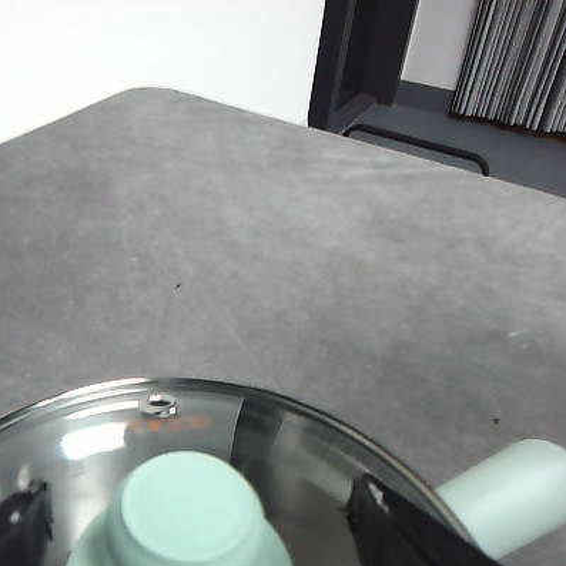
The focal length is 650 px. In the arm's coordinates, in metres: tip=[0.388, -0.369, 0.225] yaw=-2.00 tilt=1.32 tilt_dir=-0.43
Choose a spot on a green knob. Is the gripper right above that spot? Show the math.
Green knob: at (181, 563)
Going straight down, the gripper lands at: (208, 506)
Gap right in the picture ≈ -0.005 m
Gap up in the picture ≈ -0.011 m
Picture right, in the arm's axes = (cos(yaw), sin(yaw)) = (cos(-2.00), sin(-2.00)) = (-0.416, -0.909)
Picture up, in the arm's axes = (-sin(yaw), cos(yaw)) = (0.909, -0.416)
Move = gap right × picture right + gap up × picture up = -0.005 × (-0.416, -0.909) + (-0.011) × (0.909, -0.416) = (-0.008, 0.009) m
New position = tip + move = (0.388, -0.369) + (-0.008, 0.009) = (0.380, -0.360) m
Length of the move = √((-0.008)² + 0.009²) = 0.012 m
Lined up (within 0.02 m)? 0.012 < 0.02, so yes
